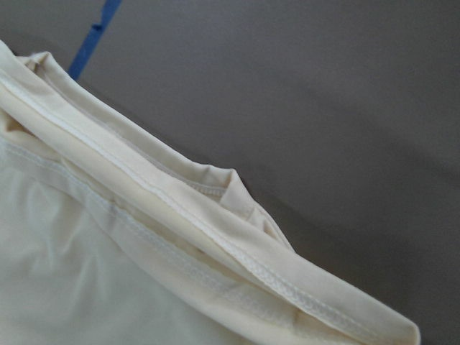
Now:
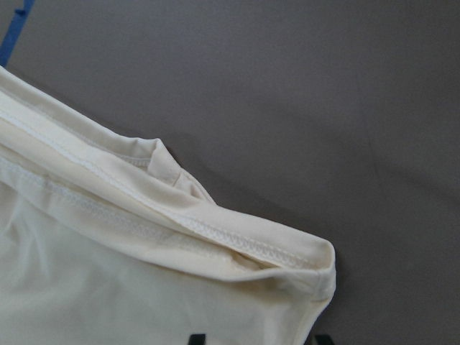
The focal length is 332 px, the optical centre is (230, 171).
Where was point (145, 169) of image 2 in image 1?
[217, 199]
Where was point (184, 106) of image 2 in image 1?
[263, 137]
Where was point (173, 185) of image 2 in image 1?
[246, 219]
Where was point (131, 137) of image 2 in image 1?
[203, 164]
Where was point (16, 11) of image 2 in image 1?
[92, 25]
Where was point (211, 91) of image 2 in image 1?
[294, 124]
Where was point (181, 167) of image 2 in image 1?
[255, 200]
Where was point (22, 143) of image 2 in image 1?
[93, 163]
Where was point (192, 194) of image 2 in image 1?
[265, 230]
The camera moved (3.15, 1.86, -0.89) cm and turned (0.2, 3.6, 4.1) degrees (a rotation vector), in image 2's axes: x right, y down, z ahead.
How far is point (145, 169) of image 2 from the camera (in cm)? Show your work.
In image 1: (217, 199)
Lens distortion: small
Without the rotation = (217, 199) rotated by (-0.2, -3.6, -4.1) degrees = (198, 202)
Shift in x = 198 - 145 = 53 px
Pixels from centre = 198 - 230 = -32 px
Depth = (focal length · move right - pixels from centre · move ahead) / shift = (332 · 3.15 - (-32) · (-0.89)) / 53 = (1045.8 - 28.48) / 53 = 1017.32 / 53 = 19.2 cm
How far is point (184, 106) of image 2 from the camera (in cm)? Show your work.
In image 1: (263, 137)
Lens distortion: small
Without the rotation = (263, 137) rotated by (-0.2, -3.6, -4.1) degrees = (240, 137)
Shift in x = 240 - 184 = 56 px
Pixels from centre = 240 - 230 = 10 px
Depth = (focal length · move right - pixels from centre · move ahead) / shift = (332 · 3.15 - 10 · (-0.89)) / 56 = (1045.8 - (-8.9)) / 56 = 1054.7 / 56 = 18.8 cm
